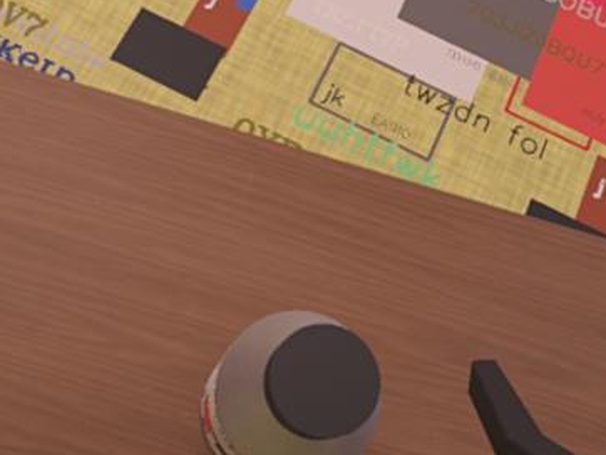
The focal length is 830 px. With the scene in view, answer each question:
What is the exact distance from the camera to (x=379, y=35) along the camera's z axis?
40.7cm

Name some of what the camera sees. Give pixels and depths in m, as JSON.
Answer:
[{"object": "bottle", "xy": [292, 395], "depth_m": 0.224}]

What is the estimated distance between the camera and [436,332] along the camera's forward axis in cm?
36.8

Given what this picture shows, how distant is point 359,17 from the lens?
408 millimetres

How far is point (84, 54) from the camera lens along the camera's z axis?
37.7cm

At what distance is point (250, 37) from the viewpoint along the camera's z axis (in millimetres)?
395

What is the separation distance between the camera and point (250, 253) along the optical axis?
36.2 centimetres

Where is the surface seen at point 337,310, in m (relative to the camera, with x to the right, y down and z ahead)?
(0.014, 0.035, 0.362)

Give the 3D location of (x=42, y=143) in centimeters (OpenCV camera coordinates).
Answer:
(-11.5, -3.7, 35.9)

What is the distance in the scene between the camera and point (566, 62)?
0.422 m

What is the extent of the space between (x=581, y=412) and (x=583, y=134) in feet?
0.428

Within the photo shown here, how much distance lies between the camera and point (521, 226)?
38.9 centimetres
